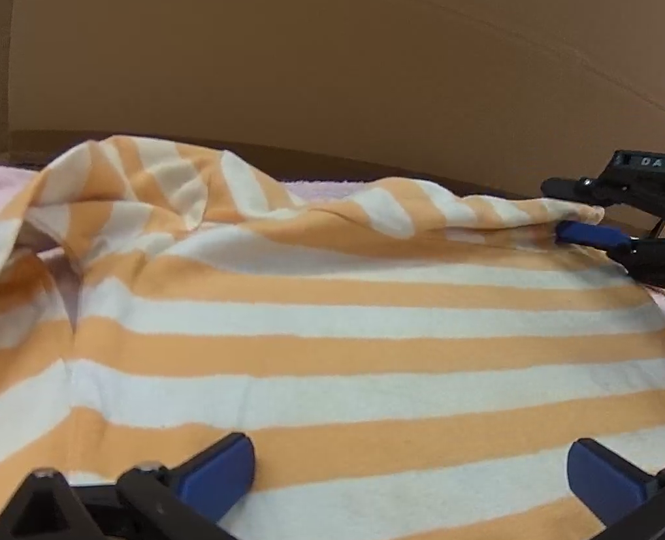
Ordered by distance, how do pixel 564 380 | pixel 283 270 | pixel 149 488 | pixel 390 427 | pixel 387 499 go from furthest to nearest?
pixel 283 270, pixel 564 380, pixel 390 427, pixel 387 499, pixel 149 488

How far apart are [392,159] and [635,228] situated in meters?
0.31

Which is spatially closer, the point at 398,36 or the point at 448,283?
the point at 448,283

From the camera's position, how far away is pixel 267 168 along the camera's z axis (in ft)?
1.24

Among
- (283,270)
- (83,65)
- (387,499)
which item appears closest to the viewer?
(387,499)

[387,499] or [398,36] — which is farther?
[398,36]

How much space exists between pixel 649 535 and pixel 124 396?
0.16 m

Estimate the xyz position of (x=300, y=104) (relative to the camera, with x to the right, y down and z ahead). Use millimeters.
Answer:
(-27, -124, 353)

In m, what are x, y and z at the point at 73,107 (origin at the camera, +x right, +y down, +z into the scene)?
(-0.201, -0.126, 0.321)

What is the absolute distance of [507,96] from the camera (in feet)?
1.21

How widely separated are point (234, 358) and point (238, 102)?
22.4cm

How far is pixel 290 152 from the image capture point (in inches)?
14.79

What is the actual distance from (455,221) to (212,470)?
8.68 inches

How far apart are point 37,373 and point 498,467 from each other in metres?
0.18

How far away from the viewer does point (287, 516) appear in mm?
134

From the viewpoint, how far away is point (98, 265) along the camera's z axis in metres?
0.22

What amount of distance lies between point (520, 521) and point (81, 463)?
14.6 cm

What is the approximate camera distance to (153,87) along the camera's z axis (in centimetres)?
32.6

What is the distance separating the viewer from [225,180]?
270 mm

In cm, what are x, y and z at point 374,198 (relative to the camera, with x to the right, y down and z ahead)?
(2.3, -4.1, 27.5)

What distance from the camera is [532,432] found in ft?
0.60

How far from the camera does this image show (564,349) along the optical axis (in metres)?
0.24

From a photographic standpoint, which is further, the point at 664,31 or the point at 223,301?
the point at 664,31
